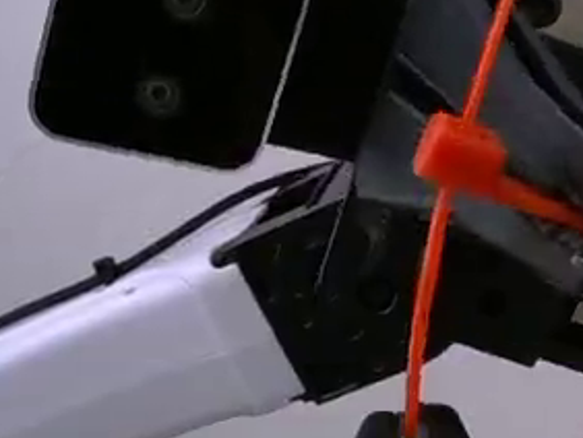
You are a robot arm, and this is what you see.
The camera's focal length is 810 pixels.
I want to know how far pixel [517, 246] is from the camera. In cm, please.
9.2 centimeters.

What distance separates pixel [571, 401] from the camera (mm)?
837 millimeters.

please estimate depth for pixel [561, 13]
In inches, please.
5.0 inches.

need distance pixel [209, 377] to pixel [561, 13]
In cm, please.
17.5 centimeters.

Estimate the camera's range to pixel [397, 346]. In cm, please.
24.2 centimeters.

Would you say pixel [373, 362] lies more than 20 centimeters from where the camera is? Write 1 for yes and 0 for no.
1

